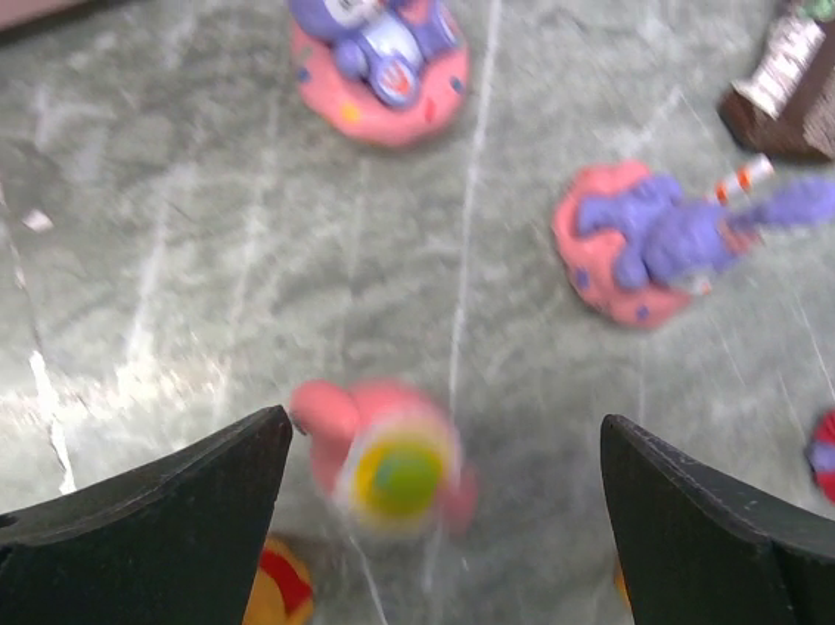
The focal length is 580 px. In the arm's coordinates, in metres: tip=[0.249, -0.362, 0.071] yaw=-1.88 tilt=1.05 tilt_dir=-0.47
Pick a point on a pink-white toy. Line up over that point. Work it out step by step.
Pink-white toy: pixel (385, 457)
Spot straight below the gripper: (441, 426)
Gap right in the image ≈ -0.015 m
Gap up in the image ≈ -0.008 m
Image right, in the arm's axes = (cos(yaw), sin(yaw)) = (cos(-1.88), sin(-1.88)) = (-0.304, -0.953)
Image up, in the arm's axes = (-sin(yaw), cos(yaw)) = (0.953, -0.304)
Move = gap right · image right + gap up · image up = -0.015 · (-0.304, -0.953) + (-0.008) · (0.953, -0.304) = (-0.003, 0.017) m
Goal = tip + move = (0.249, -0.362) + (-0.003, 0.017) = (0.246, -0.345) m
Distance to move = √((-0.003)² + 0.017²) = 0.017 m
Lined up already (within 0.02 m)? 0.017 < 0.02, so yes
